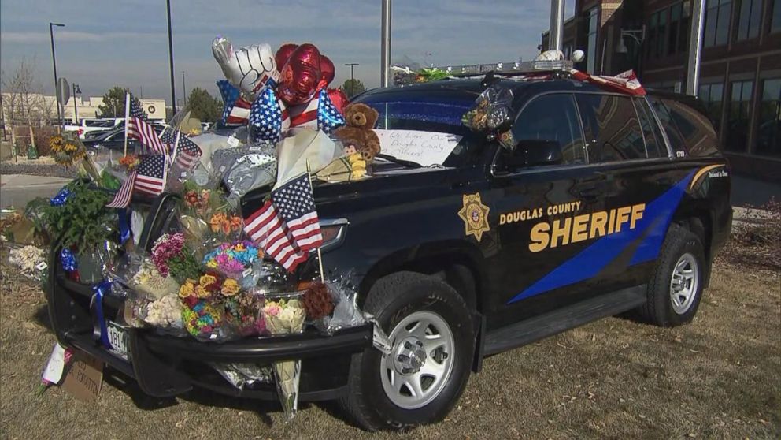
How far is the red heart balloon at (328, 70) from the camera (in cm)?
404.7
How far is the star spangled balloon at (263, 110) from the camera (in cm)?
372.5
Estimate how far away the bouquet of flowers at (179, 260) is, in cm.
288.1
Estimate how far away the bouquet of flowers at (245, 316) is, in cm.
276.8
